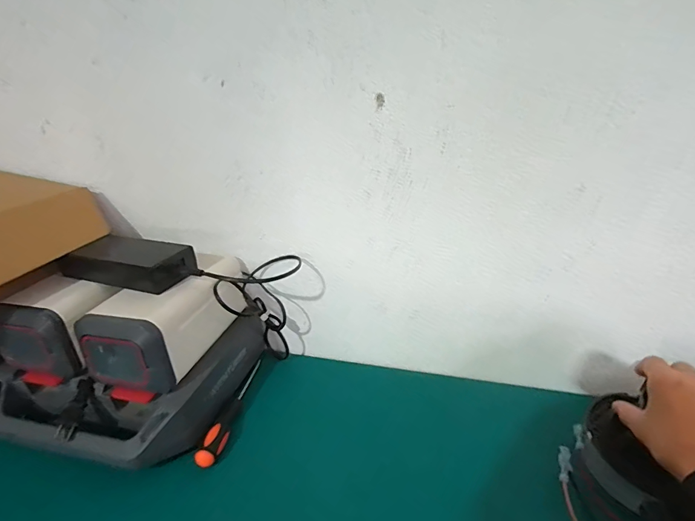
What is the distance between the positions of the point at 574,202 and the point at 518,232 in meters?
0.066

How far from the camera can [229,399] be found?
51.9cm

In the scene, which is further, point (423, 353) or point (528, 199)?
point (423, 353)

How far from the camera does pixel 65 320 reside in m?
0.458

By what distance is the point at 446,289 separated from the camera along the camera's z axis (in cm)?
52.1

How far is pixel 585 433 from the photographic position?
1.354 feet

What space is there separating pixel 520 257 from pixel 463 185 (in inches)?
4.38

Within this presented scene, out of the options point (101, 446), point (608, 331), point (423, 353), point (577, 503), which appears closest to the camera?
point (577, 503)

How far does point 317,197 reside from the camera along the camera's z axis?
52.8cm

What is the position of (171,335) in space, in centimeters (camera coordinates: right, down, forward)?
(-19.5, 8.3, 44.4)

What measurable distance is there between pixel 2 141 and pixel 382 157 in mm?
1109

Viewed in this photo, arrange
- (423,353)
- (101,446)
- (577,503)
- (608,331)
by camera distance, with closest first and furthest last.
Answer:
(577,503) → (101,446) → (608,331) → (423,353)

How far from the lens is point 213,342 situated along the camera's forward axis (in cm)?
53.0

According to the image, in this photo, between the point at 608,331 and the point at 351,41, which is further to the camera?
the point at 608,331

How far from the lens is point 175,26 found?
582mm

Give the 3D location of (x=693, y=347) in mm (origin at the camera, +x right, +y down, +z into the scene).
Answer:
(410, 103, 470)

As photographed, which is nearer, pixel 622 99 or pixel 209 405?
pixel 622 99

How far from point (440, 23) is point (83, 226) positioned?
1.884 feet

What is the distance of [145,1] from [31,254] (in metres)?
0.384

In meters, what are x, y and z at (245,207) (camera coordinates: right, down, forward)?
(-0.145, -0.076, 0.568)

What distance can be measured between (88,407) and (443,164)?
19.62 inches

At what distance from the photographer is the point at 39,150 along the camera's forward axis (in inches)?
45.68

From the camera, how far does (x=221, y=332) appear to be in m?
0.543
